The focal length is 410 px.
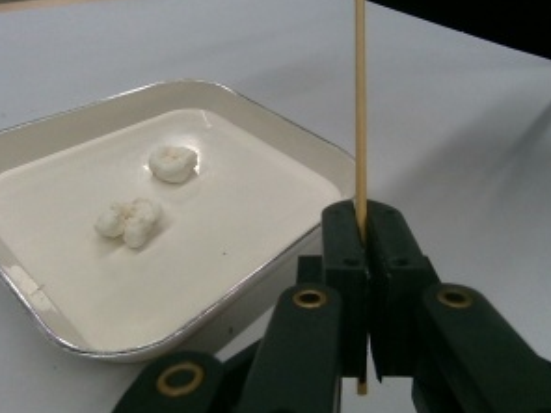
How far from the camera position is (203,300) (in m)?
0.16

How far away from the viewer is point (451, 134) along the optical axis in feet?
0.87

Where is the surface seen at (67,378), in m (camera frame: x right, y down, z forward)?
(-0.067, 0.056, 0.137)

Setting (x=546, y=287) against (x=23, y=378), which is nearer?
(x=23, y=378)

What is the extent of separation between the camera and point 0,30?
1.153 feet

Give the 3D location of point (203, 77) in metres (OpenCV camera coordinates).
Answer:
(-0.053, -0.097, 0.310)

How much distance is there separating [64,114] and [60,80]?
0.278 feet

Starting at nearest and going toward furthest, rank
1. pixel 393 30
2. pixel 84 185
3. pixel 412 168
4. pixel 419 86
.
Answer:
pixel 84 185 < pixel 412 168 < pixel 419 86 < pixel 393 30

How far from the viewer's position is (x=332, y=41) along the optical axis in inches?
15.13

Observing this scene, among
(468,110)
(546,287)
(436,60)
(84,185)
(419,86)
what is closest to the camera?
(546,287)

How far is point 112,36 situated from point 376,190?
0.904 ft

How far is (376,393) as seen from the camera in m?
0.13

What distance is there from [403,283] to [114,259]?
0.444 feet

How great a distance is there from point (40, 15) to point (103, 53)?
0.11m

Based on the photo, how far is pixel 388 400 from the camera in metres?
0.13

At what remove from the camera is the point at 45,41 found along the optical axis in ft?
1.12

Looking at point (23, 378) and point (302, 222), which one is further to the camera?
point (302, 222)

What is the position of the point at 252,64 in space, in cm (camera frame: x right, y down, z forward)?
(-1.8, -11.6, 33.4)

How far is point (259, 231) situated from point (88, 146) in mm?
114

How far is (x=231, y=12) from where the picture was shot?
43.2 cm

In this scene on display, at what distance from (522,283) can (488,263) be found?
16 millimetres

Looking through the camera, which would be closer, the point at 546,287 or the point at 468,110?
the point at 546,287

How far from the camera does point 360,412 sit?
13.0cm
